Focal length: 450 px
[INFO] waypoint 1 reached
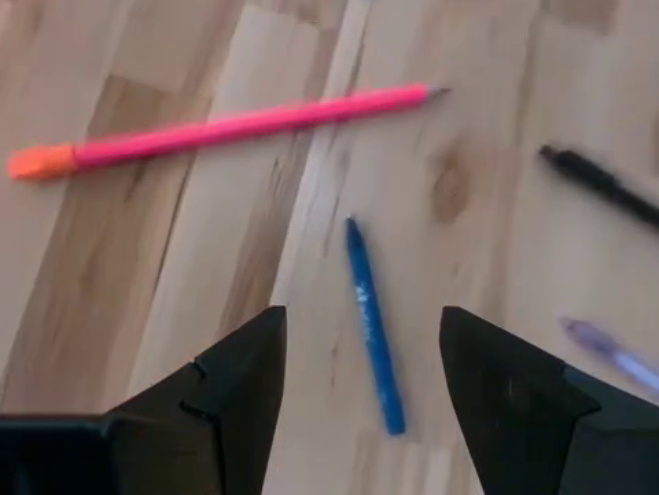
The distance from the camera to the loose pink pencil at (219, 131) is 18.2 cm.
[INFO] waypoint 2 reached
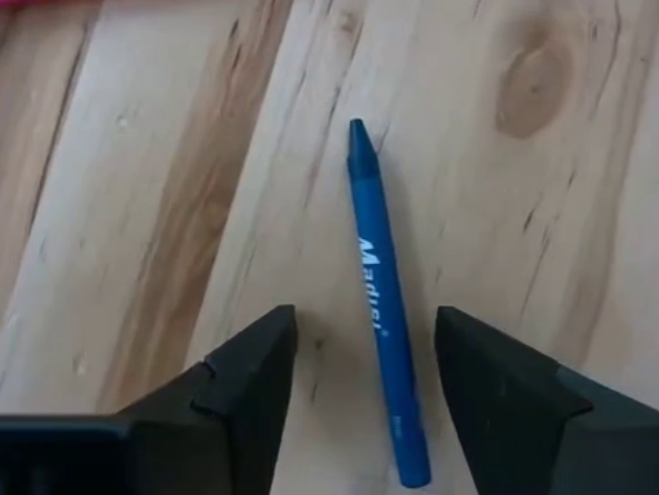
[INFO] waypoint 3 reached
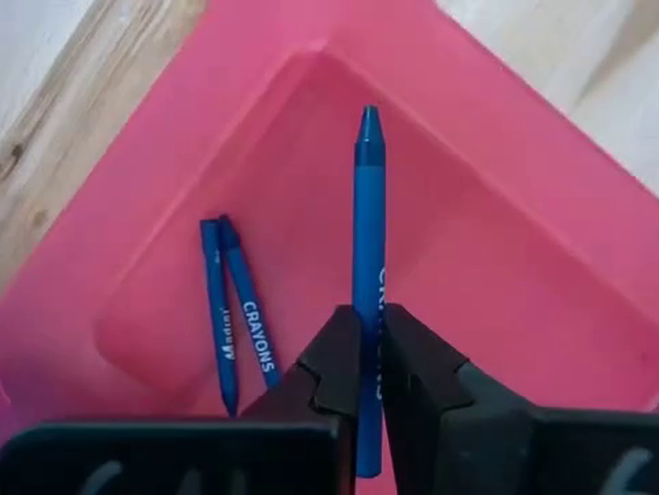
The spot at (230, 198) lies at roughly 19.4 cm from the camera.
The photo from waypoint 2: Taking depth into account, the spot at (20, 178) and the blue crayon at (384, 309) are 8.8 cm apart.
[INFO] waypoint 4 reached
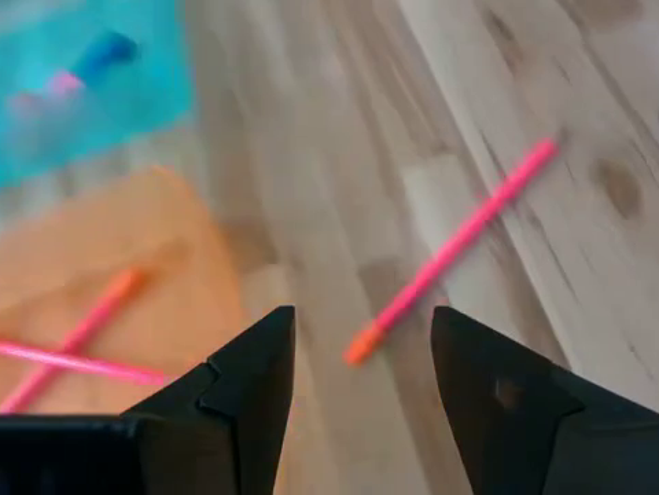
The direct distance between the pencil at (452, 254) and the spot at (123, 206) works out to 23.2 cm.
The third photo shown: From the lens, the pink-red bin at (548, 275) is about 20.9 cm away.
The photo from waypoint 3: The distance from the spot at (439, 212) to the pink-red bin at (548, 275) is 6.1 cm.
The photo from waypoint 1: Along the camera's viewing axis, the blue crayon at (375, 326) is 17.9 cm out.
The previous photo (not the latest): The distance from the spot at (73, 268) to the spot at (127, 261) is 2.4 cm.
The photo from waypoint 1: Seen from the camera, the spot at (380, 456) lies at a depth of 17.7 cm.
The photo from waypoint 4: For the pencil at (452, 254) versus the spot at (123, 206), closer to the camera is the pencil at (452, 254).
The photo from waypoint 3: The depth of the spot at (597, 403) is 21.7 cm.
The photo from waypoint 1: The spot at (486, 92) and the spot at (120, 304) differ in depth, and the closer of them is the spot at (120, 304).
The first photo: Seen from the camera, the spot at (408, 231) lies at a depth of 19.2 cm.
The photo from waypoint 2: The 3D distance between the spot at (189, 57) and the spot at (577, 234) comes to 10.3 cm.
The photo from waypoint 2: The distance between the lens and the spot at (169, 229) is 10.3 cm.
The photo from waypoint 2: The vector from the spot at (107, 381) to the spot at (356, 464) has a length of 6.1 cm.
